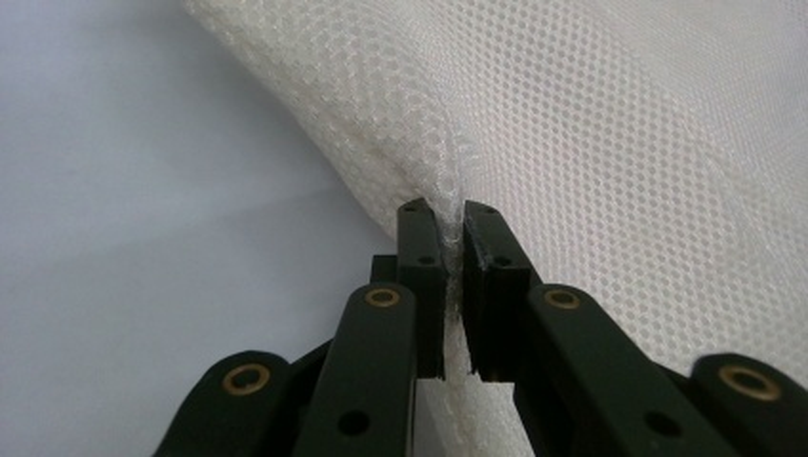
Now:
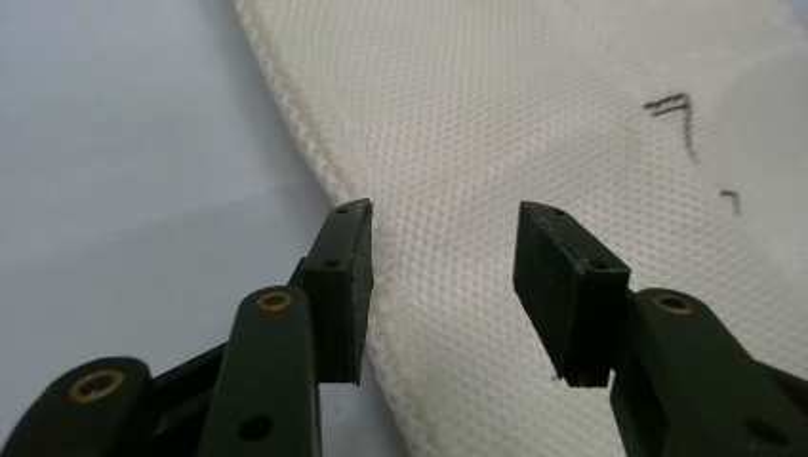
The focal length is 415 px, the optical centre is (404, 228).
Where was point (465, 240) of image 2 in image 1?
hidden
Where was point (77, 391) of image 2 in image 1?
on the gripper
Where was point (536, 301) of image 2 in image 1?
on the gripper
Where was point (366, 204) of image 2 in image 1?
moved
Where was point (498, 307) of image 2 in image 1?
hidden
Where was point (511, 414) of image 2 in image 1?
out of view
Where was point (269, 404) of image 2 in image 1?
on the gripper
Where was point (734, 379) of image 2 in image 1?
on the gripper
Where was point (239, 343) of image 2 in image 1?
on the gripper
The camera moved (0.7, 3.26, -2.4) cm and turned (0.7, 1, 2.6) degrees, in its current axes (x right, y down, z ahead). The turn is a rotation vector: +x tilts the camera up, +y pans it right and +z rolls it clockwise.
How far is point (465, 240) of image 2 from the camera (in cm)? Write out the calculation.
Match in image 1: hidden, so can't triangulate
Depth ≈ 14.9 cm
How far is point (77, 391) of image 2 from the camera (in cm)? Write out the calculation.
Match in image 1: it moves with the camera, so can't triangulate
Depth ≈ 5.5 cm
